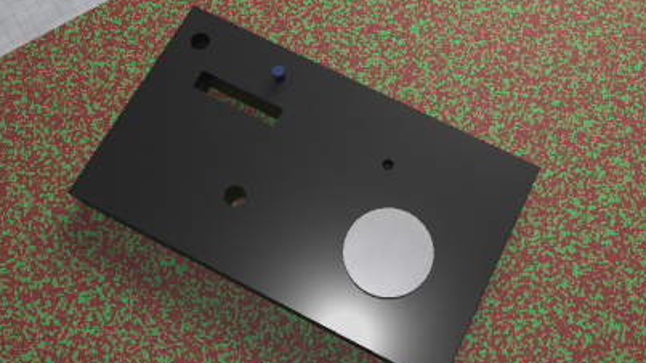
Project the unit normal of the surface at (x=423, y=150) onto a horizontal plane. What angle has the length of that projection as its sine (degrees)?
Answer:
0°.
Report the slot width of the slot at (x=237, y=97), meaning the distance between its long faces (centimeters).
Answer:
1.1 centimetres.
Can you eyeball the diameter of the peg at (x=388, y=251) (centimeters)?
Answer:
4.3 centimetres.
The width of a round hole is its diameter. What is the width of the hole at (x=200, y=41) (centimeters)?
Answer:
1.0 centimetres.
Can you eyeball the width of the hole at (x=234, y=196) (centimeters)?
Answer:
1.1 centimetres.
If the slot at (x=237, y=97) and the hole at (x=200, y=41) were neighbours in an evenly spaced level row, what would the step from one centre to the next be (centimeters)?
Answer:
3.9 centimetres.
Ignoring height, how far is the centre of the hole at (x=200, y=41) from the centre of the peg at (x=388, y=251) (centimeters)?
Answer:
15.2 centimetres.
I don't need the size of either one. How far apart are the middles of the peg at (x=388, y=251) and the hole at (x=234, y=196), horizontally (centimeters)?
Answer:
8.1 centimetres.
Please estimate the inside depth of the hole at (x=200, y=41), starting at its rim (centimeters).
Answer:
1.0 centimetres.
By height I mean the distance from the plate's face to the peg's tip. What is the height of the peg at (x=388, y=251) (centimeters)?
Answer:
0.8 centimetres.
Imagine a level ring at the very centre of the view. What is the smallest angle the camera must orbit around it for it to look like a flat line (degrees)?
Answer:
72°.
